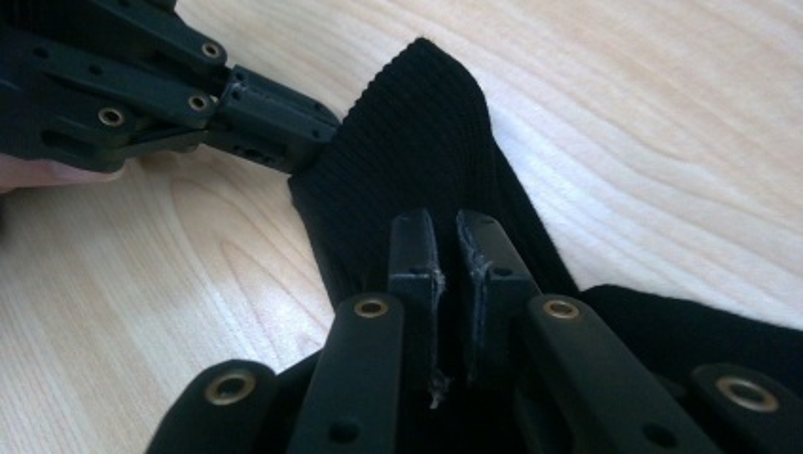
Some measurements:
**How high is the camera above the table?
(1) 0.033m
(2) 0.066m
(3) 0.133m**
3

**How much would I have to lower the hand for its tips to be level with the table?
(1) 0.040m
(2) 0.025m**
2

